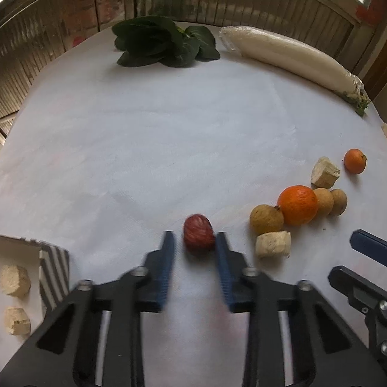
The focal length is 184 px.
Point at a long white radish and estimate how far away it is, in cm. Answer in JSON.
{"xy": [288, 64], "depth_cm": 22.7}
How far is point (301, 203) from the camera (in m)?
0.117
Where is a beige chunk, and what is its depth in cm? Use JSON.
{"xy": [273, 245], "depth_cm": 11.0}
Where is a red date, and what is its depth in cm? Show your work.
Location: (199, 235)
Edge pixels: (196, 214), (200, 253)
Apparent span = √((200 - 196)² + (253 - 214)²) = 39 px
Real span ≈ 2.6 cm
Distance = focal length · real span / apparent span = 184 · 2.6 / 39 = 12.3 cm
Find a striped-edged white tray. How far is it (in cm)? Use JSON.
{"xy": [53, 271], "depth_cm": 8.9}
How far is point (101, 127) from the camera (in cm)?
16.3
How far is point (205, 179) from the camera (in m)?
0.148
